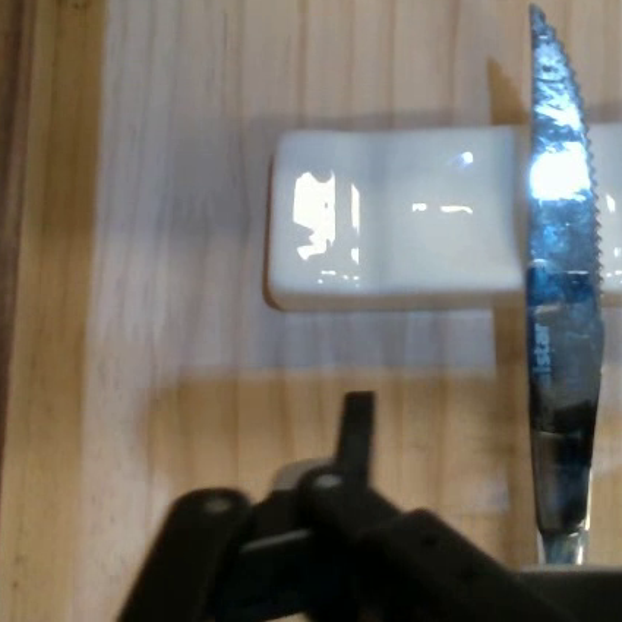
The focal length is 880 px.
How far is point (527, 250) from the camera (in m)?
0.20
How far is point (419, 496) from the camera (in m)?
0.22
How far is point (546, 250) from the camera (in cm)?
20.5
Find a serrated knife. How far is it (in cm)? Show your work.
Pixel: (562, 255)
Endpoints: (526, 285), (599, 283)
Size in pixels = √((599 - 526)² + (285 - 283)²) = 73 px
Actual size ≈ 1.7 cm
Depth = focal length × actual size / size in pixels = 880 × 1.7 / 73 = 20.5 cm
